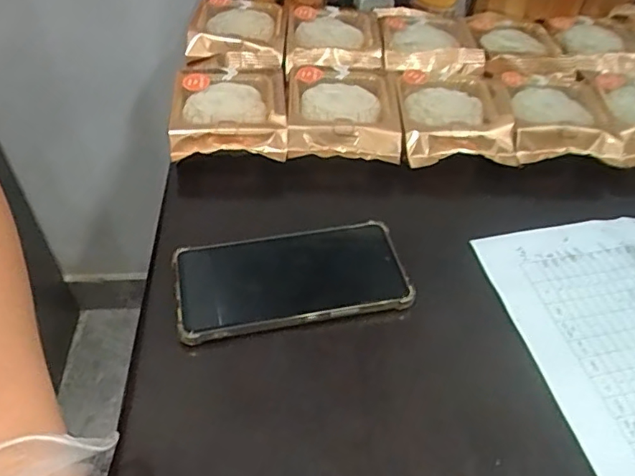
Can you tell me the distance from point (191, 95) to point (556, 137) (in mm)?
321

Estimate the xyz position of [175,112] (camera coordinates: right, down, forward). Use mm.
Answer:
(-124, -110, 470)

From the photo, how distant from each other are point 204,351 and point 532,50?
1.430ft

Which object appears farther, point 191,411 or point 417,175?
point 417,175

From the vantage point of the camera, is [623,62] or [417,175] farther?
[623,62]

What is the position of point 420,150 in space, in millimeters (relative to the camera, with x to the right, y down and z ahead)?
(89, -75, 461)

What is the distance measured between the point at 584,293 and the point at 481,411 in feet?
0.429

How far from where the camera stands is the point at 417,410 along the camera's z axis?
32.8cm

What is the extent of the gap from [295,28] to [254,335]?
373 millimetres

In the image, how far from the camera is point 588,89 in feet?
1.668

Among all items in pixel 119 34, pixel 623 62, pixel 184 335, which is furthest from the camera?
pixel 119 34

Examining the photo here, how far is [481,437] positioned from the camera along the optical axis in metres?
0.319

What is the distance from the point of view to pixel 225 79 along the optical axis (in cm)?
50.0

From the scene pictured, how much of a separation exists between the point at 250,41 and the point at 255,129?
0.142 meters

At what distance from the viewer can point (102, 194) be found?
100.5 cm

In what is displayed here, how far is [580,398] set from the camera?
1.101 feet

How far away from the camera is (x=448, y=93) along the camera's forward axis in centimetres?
50.0

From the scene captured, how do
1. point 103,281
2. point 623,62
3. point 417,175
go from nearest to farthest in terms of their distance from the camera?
point 417,175
point 623,62
point 103,281

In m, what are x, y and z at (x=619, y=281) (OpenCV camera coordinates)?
(0.225, 0.032, 0.400)

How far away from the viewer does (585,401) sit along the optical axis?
335mm

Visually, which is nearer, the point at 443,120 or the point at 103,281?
the point at 443,120

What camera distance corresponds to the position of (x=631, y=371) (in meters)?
0.351

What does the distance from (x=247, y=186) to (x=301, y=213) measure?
5.7 cm
